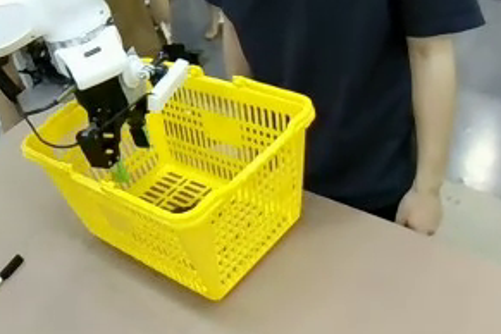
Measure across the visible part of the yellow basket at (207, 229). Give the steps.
Physical size ~ 27.3 cm
Edges: (122, 249), (217, 79)
Apparent size = sqrt((217 - 122)**2 + (249 - 79)**2) = 195 px
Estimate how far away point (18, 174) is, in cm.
118.0
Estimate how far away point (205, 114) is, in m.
0.920
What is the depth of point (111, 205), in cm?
78.3
